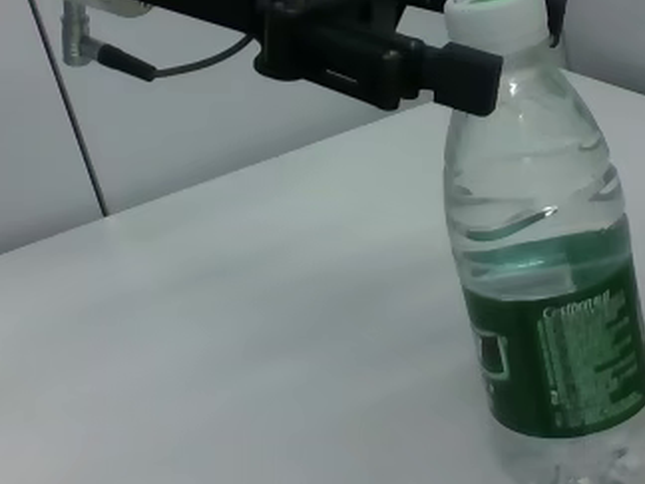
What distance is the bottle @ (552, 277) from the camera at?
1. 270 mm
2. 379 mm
2
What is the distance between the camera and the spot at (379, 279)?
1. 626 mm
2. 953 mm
1
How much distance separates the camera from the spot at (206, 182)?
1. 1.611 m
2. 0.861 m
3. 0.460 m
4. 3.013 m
2
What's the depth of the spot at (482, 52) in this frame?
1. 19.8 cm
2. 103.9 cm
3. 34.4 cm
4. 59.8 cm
3
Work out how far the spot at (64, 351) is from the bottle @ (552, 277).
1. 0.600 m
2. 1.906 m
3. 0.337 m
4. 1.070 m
3
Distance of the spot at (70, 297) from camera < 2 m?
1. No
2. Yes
2
